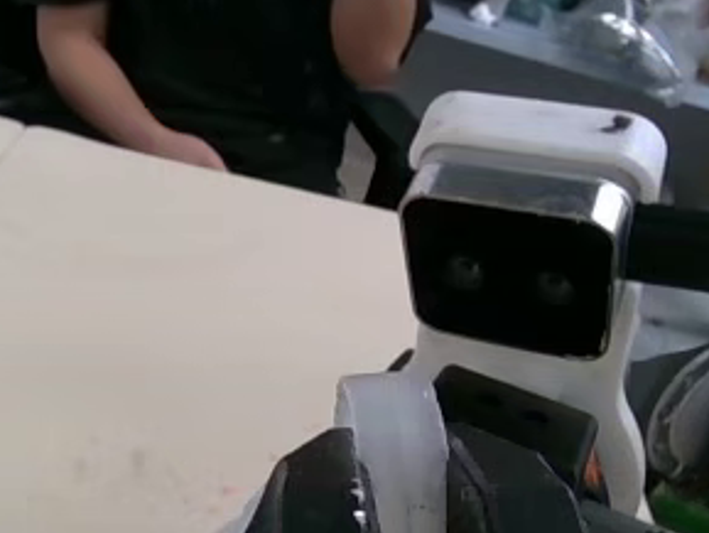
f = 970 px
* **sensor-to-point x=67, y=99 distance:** 104.2 cm
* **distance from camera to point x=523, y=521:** 7.6 cm
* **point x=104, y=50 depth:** 106.2 cm
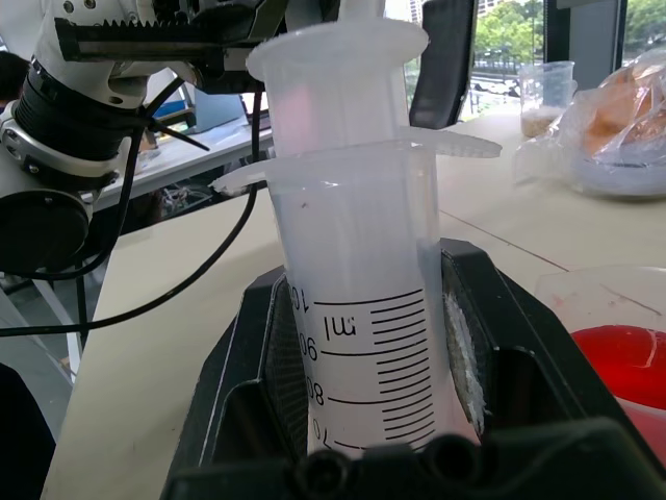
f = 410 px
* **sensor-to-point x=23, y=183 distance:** 23.6 cm
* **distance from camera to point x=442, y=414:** 8.7 cm
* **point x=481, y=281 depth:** 7.2 cm
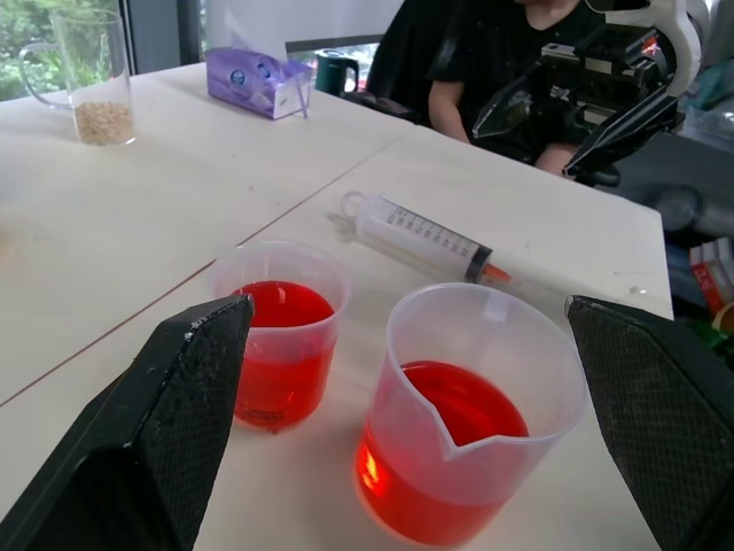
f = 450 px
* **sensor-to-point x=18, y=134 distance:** 47.5 cm
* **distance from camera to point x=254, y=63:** 60.7 cm
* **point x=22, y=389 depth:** 25.3 cm
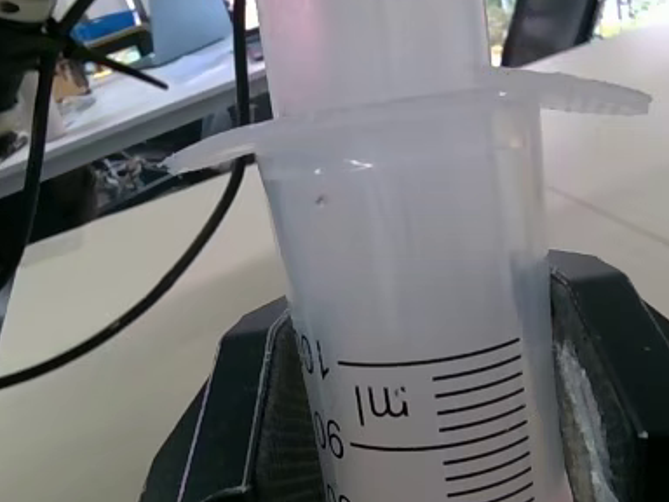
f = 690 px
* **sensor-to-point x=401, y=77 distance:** 7.6 cm
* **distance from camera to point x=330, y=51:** 7.8 cm
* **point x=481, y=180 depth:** 7.5 cm
